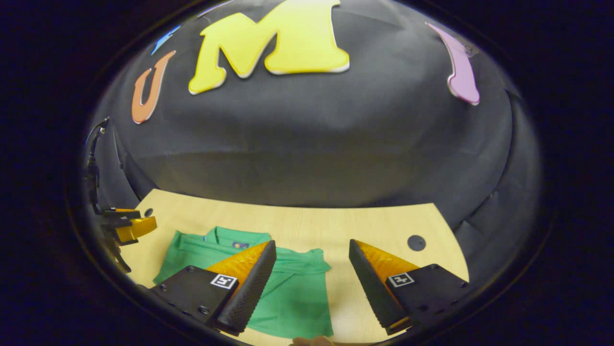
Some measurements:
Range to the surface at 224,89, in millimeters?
About 223 millimeters.
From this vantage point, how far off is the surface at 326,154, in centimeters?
It's 29.6 centimeters away.
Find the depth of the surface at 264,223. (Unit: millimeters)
The depth is 352 millimeters.
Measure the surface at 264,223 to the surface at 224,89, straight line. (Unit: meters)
About 0.357 meters apart.
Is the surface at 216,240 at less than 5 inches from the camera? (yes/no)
no
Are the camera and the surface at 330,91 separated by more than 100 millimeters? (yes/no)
yes
